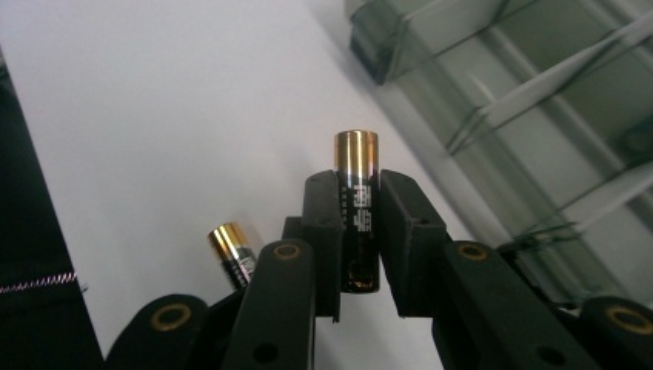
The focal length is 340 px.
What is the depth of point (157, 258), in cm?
15.2
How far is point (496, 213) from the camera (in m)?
0.145
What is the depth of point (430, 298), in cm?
7.6
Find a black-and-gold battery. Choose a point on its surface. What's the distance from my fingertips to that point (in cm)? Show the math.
Where the fingertips would meet: pixel (352, 210), depth: about 11.2 cm
Black-and-gold battery: pixel (356, 142), depth: about 10.0 cm
Ahead = object depth - fingertip depth = 10.0 - 11.2 = -1.2 cm
Right of the fingertips: about 0.0 cm
Down from the fingertips: about -2.1 cm
Distance = sqrt(ahead^2 + right^2 + down^2) = sqrt((-1.2)^2 + 0.0^2 + (-2.1)^2) = 2.4 cm
